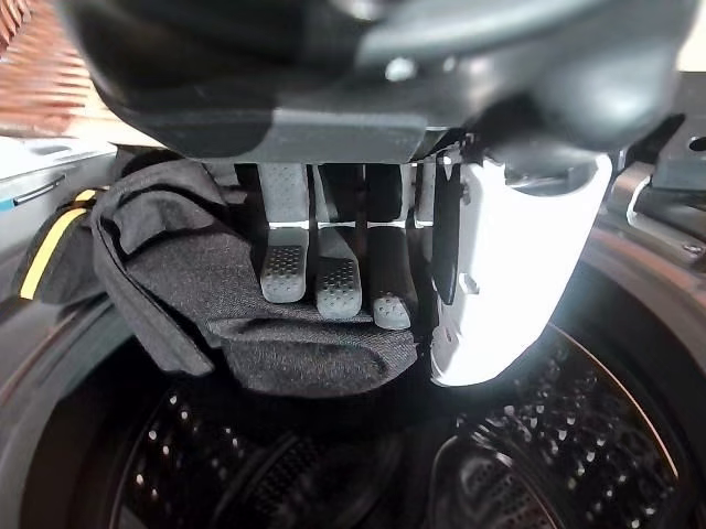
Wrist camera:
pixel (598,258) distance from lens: 0.242 metres
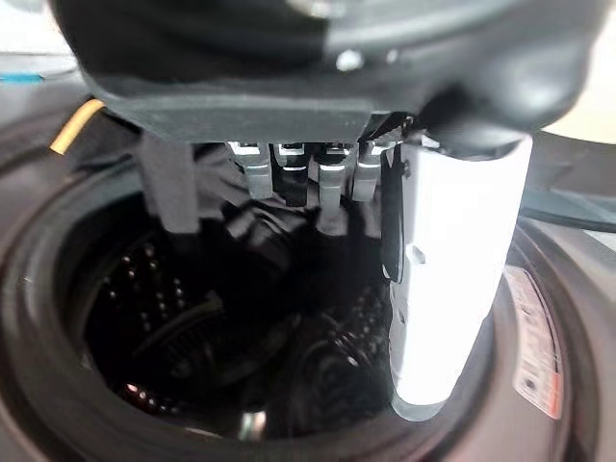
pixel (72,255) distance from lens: 0.256 metres
